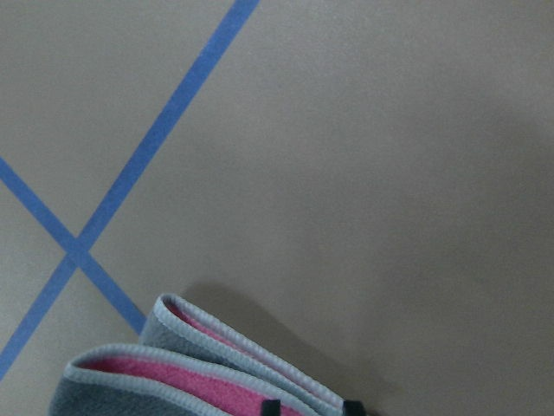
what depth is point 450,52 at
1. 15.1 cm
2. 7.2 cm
1
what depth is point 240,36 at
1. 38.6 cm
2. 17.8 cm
2
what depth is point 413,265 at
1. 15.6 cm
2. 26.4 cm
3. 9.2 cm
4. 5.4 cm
1
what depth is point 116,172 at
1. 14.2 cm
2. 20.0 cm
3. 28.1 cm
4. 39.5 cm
2
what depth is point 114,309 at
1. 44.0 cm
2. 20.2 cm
2
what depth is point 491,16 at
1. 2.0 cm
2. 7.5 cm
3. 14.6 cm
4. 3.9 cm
3
